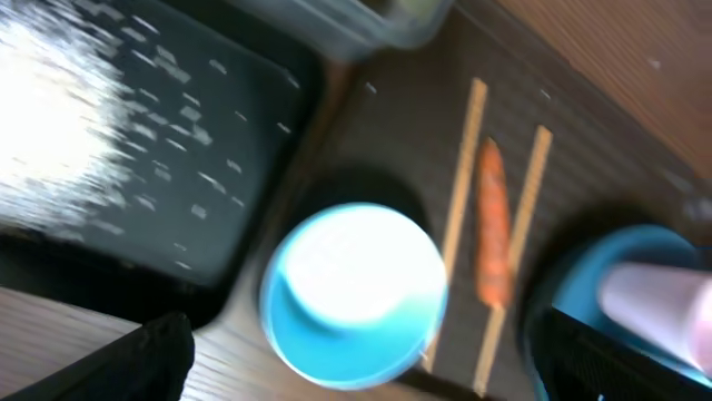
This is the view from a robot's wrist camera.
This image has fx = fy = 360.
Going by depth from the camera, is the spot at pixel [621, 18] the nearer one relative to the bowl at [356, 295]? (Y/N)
N
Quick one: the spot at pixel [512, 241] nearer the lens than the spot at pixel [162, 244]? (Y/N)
N
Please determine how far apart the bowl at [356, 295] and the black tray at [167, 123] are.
17.2 cm
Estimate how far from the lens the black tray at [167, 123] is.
22.6 cm
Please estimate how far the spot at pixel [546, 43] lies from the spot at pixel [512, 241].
16.9 cm
